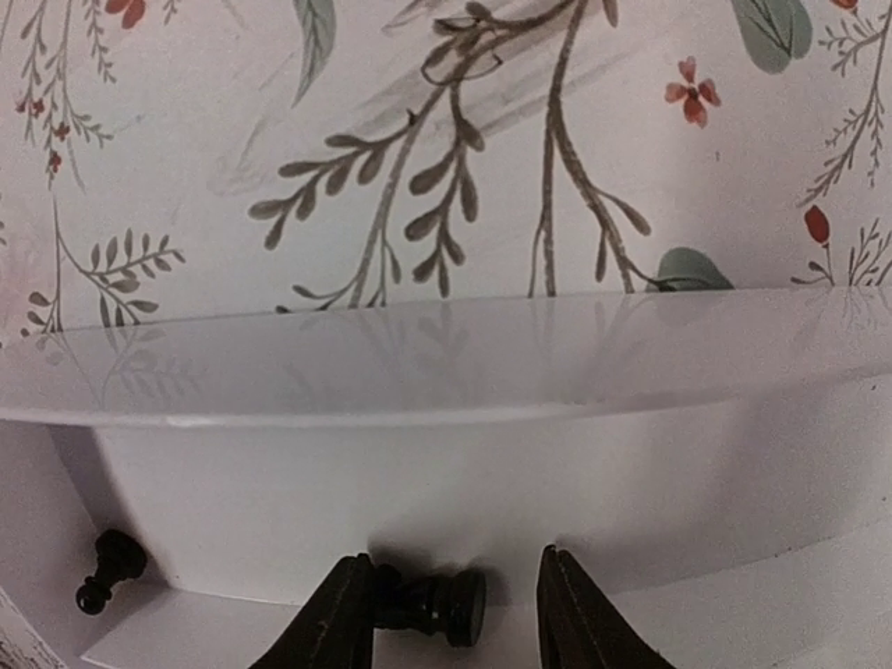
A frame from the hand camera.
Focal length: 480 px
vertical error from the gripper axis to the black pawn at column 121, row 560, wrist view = down by 0.3 inches
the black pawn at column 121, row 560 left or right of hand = left
